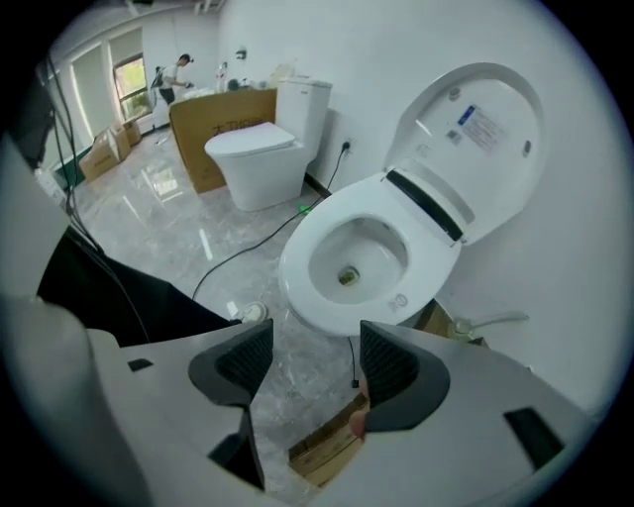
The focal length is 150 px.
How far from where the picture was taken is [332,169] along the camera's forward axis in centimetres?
89.4

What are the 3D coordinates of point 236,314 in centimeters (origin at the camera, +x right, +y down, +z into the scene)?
(-34.3, 27.3, 56.5)

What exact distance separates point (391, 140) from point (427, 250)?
1.204 feet

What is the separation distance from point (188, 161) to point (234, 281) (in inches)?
34.01

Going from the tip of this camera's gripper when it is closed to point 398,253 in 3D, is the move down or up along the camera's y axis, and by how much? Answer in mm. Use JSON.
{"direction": "up", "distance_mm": 44}

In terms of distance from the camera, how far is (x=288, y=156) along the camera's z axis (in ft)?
2.351

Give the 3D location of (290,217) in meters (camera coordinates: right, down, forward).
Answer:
(-0.170, -0.216, 0.956)

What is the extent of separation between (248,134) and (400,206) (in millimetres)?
848

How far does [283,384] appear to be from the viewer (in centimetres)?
47.8

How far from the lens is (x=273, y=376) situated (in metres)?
0.489

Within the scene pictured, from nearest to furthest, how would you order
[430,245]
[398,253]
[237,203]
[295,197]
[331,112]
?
[430,245]
[398,253]
[331,112]
[237,203]
[295,197]

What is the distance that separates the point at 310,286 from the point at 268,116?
1173mm

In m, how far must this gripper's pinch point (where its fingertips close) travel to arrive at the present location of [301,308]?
0.163

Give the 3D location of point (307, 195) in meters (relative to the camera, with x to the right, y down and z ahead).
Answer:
(-0.070, -0.418, 1.098)

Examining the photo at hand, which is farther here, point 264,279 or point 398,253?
point 264,279

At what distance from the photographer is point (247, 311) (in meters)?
0.562

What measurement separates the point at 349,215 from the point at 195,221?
38.19 inches

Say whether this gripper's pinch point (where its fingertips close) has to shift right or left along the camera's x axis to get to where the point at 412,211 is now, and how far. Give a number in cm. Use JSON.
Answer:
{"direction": "right", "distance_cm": 29.2}

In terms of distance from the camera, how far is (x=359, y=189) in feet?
1.428

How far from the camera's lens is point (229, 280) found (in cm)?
66.6

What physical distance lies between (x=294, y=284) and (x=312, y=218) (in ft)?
0.535

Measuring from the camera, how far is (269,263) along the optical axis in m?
0.757

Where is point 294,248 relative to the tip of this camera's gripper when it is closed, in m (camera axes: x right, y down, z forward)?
(-0.039, -0.058, 0.205)

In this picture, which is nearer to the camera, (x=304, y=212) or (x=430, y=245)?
(x=430, y=245)

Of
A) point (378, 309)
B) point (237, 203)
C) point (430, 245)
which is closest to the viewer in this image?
point (378, 309)

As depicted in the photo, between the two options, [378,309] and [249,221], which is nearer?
[378,309]

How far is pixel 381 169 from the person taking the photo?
475mm
